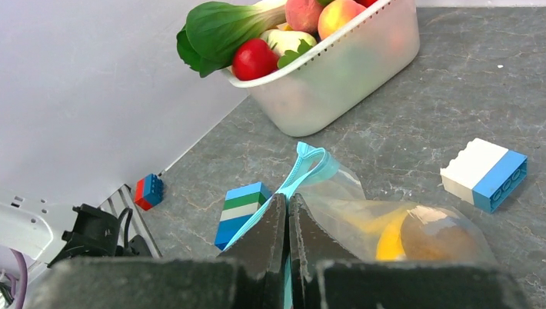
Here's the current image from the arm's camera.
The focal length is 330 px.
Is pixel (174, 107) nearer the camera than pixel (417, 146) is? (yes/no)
No.

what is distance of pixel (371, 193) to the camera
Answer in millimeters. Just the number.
431

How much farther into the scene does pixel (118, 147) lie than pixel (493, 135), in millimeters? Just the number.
355

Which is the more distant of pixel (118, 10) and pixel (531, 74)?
pixel (118, 10)

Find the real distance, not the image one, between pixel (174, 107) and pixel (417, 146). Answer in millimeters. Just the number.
553

